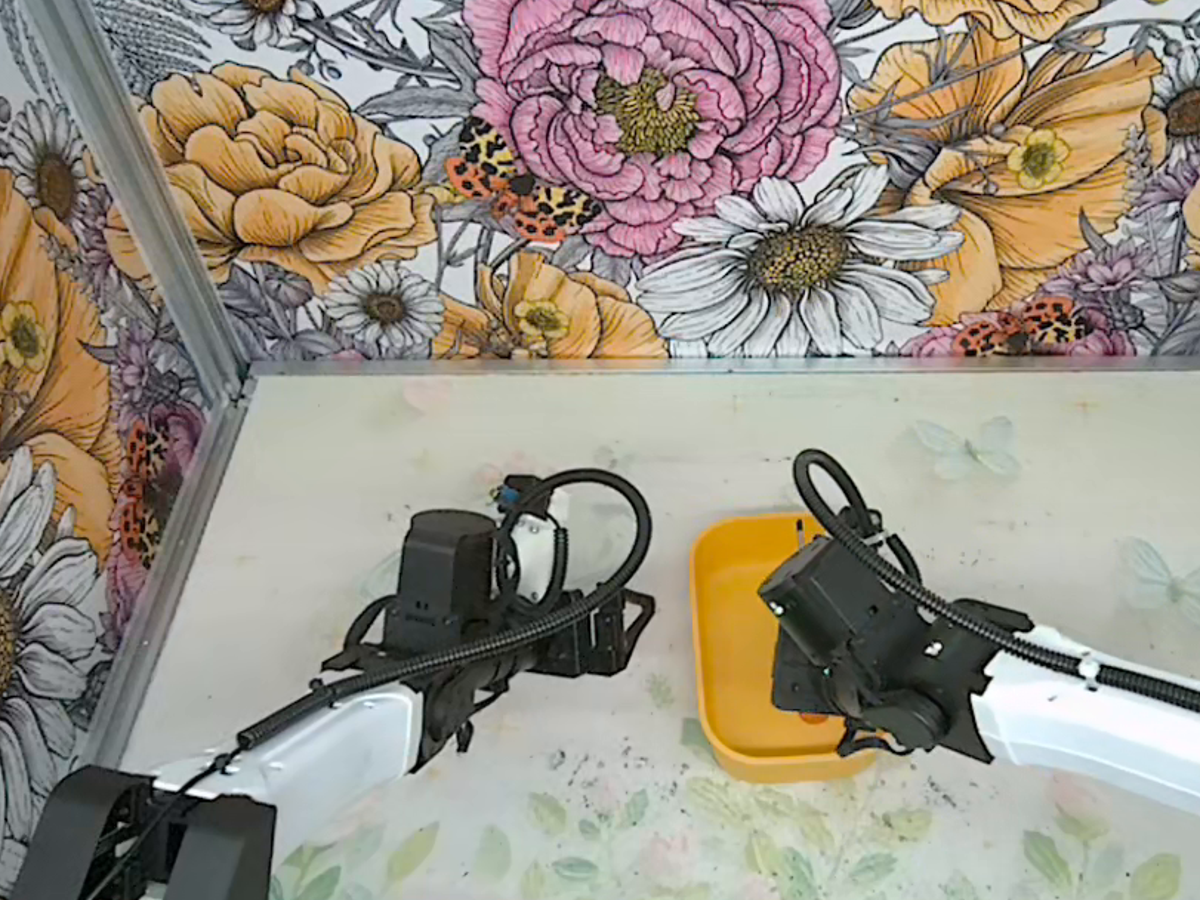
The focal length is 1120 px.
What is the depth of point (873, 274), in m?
1.188
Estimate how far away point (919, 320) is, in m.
1.246
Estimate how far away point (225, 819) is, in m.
0.468
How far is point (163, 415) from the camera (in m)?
1.151
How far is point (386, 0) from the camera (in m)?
0.963
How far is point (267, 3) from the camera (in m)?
0.961
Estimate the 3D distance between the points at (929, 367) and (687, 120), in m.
0.415
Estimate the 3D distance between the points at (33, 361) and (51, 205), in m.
0.138
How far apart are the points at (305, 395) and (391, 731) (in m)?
0.691
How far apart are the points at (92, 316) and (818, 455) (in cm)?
71.1
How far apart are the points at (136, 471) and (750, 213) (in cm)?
65.3
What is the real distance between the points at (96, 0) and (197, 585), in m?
0.520
